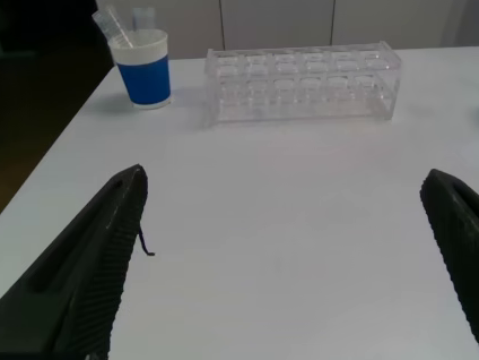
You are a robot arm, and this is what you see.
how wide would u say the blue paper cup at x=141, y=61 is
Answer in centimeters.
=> 6.3 centimeters.
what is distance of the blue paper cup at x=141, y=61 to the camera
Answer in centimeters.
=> 47.3 centimeters.
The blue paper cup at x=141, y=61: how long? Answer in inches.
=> 4.1 inches.
